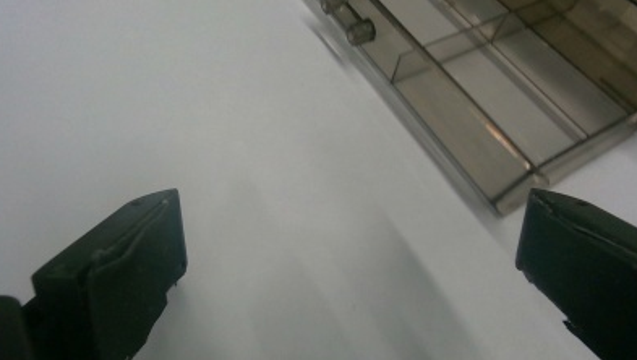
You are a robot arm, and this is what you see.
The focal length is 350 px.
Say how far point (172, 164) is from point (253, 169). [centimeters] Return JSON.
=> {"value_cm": 3.3}
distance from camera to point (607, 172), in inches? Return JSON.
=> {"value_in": 6.3}
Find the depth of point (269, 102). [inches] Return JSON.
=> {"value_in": 6.4}
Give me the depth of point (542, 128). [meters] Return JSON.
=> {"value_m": 0.170}
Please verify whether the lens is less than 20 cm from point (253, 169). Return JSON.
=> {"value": true}
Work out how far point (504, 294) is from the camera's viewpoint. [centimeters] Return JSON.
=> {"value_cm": 13.2}
